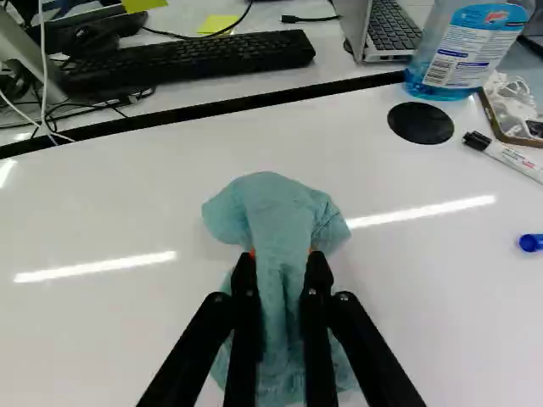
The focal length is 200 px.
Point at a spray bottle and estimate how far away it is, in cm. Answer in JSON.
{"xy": [471, 47], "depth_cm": 23.8}
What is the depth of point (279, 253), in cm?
12.9
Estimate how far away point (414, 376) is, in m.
0.154
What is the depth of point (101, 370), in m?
0.165
